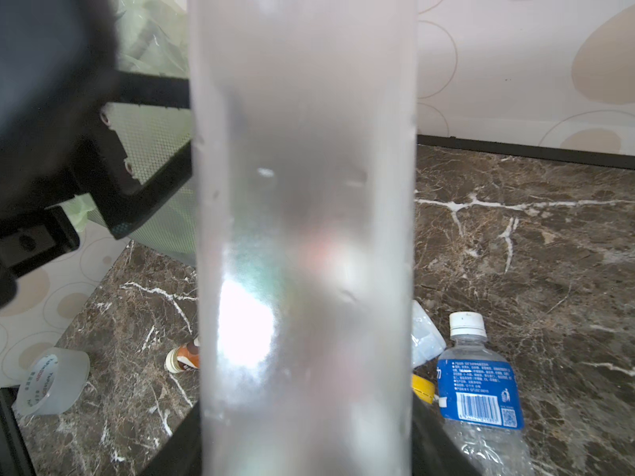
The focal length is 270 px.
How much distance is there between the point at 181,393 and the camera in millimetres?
384

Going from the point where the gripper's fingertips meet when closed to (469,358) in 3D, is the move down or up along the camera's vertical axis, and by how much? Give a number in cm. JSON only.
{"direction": "down", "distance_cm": 5.0}

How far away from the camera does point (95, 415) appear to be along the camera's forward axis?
0.418 m

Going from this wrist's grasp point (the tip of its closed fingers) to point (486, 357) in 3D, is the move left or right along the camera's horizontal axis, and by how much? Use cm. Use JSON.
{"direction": "right", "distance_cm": 15.0}

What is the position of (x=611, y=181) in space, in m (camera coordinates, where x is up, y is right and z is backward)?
(0.062, 0.343, -0.322)

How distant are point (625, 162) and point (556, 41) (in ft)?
0.549

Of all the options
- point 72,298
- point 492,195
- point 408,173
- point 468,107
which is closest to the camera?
point 408,173

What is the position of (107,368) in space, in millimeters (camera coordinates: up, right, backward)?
(-211, -365, -451)

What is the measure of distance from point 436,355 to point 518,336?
0.095 meters

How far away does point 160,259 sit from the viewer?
52.7 cm

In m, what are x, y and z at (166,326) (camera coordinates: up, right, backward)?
(-0.140, -0.258, -0.447)

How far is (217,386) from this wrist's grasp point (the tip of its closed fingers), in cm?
4.7

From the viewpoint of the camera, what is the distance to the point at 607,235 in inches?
11.81

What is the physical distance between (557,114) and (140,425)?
0.701m

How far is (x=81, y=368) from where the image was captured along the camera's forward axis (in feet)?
1.494

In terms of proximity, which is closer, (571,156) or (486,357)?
(486,357)

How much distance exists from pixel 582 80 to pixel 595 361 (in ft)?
0.942

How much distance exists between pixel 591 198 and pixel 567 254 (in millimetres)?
76

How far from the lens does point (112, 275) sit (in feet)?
1.830

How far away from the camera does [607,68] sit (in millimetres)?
298

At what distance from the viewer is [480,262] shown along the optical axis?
0.330 m

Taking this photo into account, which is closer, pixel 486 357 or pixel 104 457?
pixel 486 357

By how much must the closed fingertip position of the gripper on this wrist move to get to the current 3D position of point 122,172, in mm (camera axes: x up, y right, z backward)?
(77, -82, -17)

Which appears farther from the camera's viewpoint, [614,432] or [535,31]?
[535,31]

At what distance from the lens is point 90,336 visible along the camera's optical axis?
49.9 centimetres

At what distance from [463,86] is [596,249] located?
0.247m

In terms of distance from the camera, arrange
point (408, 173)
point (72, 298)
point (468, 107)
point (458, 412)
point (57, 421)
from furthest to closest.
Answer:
1. point (72, 298)
2. point (57, 421)
3. point (468, 107)
4. point (458, 412)
5. point (408, 173)
